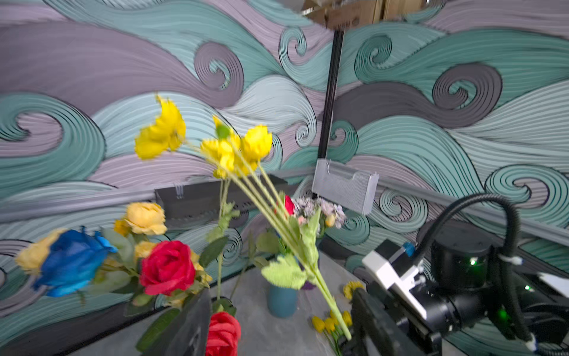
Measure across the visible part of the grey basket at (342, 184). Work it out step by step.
Actual size ≈ 27.5 cm
Edges: (313, 178), (374, 195)
Apparent size = √((374 − 313)² + (195 − 178)²) = 63 px
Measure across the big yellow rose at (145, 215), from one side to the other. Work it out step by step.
Actual size ≈ 4.8 cm
Edges: (145, 202), (145, 234)
Apparent size = 234 − 202 = 32 px
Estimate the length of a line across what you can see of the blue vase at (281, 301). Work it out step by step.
Actual size ≈ 10.0 cm
Edges: (267, 299), (296, 305)
Apparent size = √((296 − 267)² + (305 − 299)²) = 30 px
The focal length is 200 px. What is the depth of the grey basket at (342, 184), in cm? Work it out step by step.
Depth = focal length × actual size / apparent size = 200 × 27.5 / 63 = 87.3 cm
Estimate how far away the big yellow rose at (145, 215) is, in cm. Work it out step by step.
Depth = focal length × actual size / apparent size = 200 × 4.8 / 32 = 30.0 cm
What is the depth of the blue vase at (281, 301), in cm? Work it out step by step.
Depth = focal length × actual size / apparent size = 200 × 10.0 / 30 = 66.7 cm
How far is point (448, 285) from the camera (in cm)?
25.6
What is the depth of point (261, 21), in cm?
64.5
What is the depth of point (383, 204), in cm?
81.2
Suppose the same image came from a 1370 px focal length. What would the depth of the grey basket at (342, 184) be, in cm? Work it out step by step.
Depth = focal length × actual size / apparent size = 1370 × 27.5 / 63 = 598.0 cm
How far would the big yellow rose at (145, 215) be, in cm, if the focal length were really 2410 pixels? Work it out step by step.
Depth = focal length × actual size / apparent size = 2410 × 4.8 / 32 = 361.5 cm
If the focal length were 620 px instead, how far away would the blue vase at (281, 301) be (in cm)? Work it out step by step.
Depth = focal length × actual size / apparent size = 620 × 10.0 / 30 = 206.7 cm
